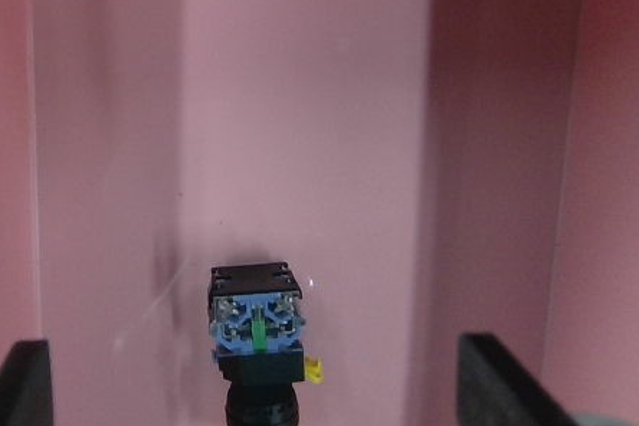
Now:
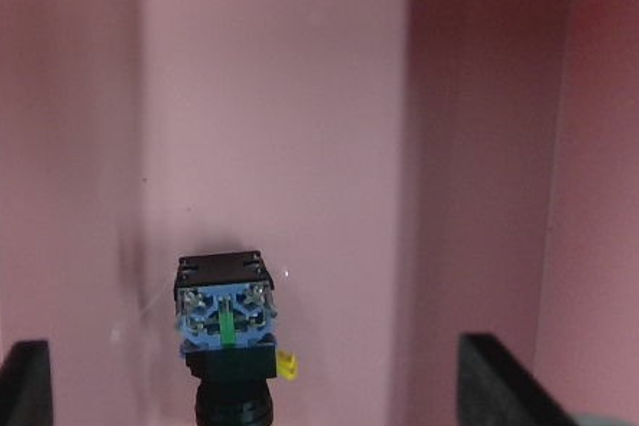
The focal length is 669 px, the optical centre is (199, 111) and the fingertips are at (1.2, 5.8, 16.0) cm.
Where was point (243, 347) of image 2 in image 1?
[274, 352]
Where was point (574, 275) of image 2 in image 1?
[581, 285]
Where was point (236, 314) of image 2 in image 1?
[267, 321]
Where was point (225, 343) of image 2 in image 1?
[256, 348]
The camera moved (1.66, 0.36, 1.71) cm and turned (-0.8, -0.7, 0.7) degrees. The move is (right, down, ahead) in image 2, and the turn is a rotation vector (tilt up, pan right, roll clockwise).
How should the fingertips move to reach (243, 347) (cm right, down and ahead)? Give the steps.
Match in image 1: (274, 352)
Lens distortion: small
Without the rotation = (274, 352) rotated by (0.8, 0.7, -0.7) degrees = (285, 341)
Disparity in x = 285 - 243 = 42 px
Pixels from centre = 285 - 199 = 86 px
Depth = (focal length · move right - pixels from centre · move ahead) / disparity = (669 · 1.66 - 86 · 1.71) / 42 = (1110.54 - 147.06) / 42 = 963.48 / 42 = 22.9 cm
Right of the camera = (x - centre x) · depth / focal length = (243 - 199) · 22.9 / 669 = 1.5 cm
Down from the camera = (y - centre y) · depth / focal length = (347 - 111) · 22.9 / 669 = 8.1 cm
Offset = (right, down, depth) - fingertips = (1.5, 8.1, 22.9) - (1.2, 5.8, 16.0) = (0.3, 2.3, 6.9) cm
Is that point where the fingertips would close? no
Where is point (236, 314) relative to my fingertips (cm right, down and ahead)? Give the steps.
Match in image 1: (267, 321)
Lens distortion: small
Without the rotation = (267, 321) rotated by (0.8, 0.7, -0.7) degrees = (277, 310)
Disparity in x = 277 - 236 = 41 px
Pixels from centre = 277 - 199 = 78 px
Depth = (focal length · move right - pixels from centre · move ahead) / disparity = (669 · 1.66 - 78 · 1.71) / 41 = (1110.54 - 133.38) / 41 = 977.16 / 41 = 23.8 cm
Right of the camera = (x - centre x) · depth / focal length = (236 - 199) · 23.8 / 669 = 1.3 cm
Down from the camera = (y - centre y) · depth / focal length = (314 - 111) · 23.8 / 669 = 7.2 cm
Offset = (right, down, depth) - fingertips = (1.3, 7.2, 23.8) - (1.2, 5.8, 16.0) = (0.1, 1.4, 7.8) cm
Is that point where the fingertips would close? no
